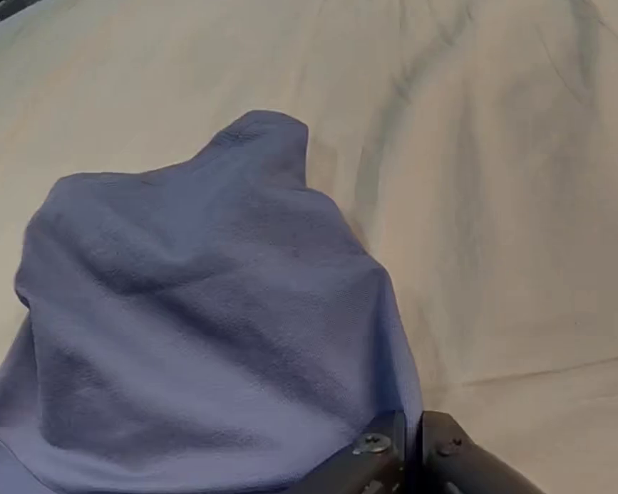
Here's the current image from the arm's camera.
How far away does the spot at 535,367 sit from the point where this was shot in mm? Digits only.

108

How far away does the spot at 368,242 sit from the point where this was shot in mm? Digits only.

148

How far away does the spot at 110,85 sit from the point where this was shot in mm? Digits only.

278

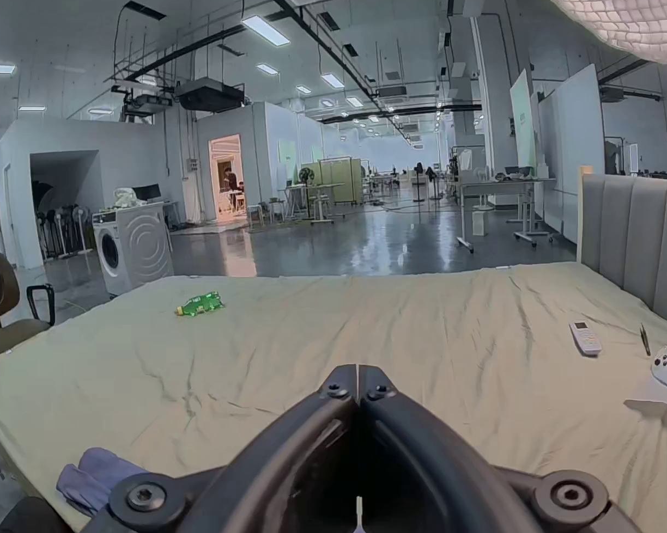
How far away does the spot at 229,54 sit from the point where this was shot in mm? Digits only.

6361

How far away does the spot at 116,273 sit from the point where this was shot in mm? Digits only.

2539

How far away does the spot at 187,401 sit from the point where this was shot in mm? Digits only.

553

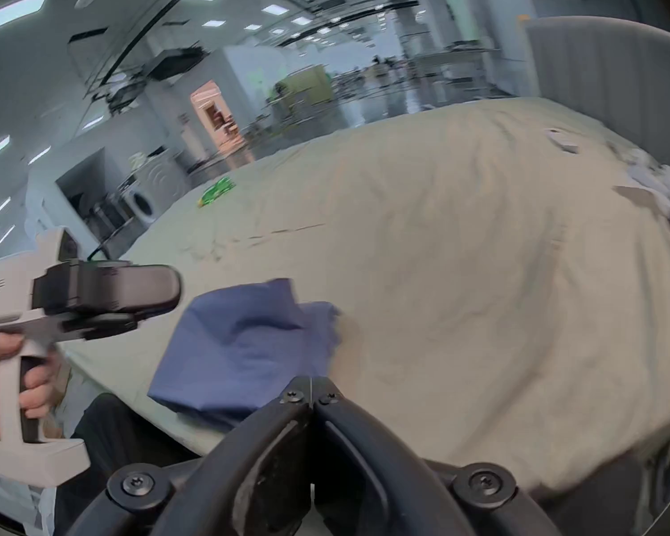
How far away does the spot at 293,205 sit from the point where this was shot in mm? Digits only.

542

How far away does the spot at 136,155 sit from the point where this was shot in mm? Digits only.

2222

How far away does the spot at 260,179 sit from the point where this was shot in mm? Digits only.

823

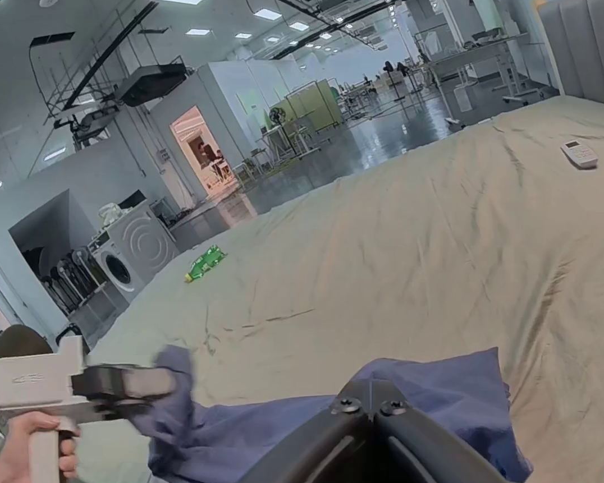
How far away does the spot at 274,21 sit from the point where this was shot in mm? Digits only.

6728

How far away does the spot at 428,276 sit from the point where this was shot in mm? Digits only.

447

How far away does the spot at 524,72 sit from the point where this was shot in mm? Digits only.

3246

